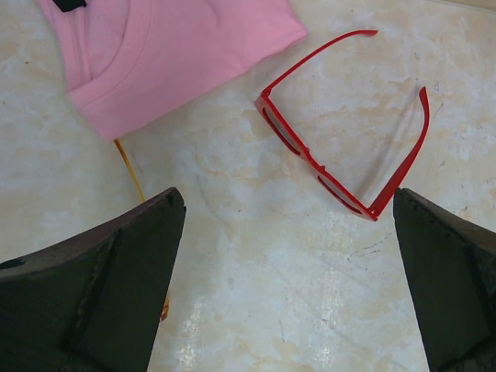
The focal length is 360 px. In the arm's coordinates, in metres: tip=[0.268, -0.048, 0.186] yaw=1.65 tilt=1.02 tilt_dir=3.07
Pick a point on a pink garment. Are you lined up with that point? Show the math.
Pink garment: pixel (186, 8)
Going straight down, the gripper lands at: (243, 199)
Gap right in the image ~ -0.053 m
Gap up in the image ~ 0.154 m
Image right, in the arm's axes = (cos(yaw), sin(yaw)) = (cos(1.65), sin(1.65)) = (-0.079, 0.997)
Image up, in the arm's axes = (-sin(yaw), cos(yaw)) = (-0.997, -0.079)
Move = gap right * image right + gap up * image up = -0.053 * (-0.079, 0.997) + 0.154 * (-0.997, -0.079) = (-0.149, -0.065) m
Goal = tip + move = (0.268, -0.048) + (-0.149, -0.065) = (0.119, -0.113) m
Length of the move = sqrt((-0.149)**2 + (-0.065)**2) = 0.163 m
Lined up (within 0.02 m)? 0.163 >= 0.02, so no
